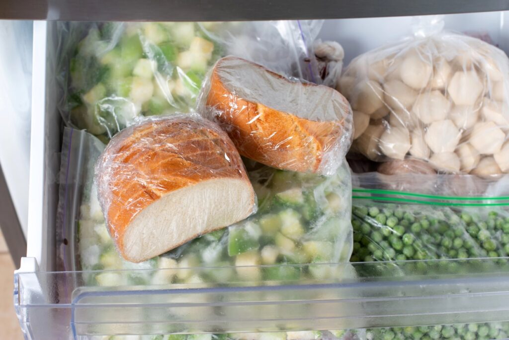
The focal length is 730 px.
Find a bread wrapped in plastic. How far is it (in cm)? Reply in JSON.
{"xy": [170, 184], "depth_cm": 53.4}
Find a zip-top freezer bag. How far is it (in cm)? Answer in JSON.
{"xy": [163, 65], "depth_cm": 66.0}
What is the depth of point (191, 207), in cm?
55.4
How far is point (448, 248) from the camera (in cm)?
63.3
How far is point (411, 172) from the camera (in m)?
0.699
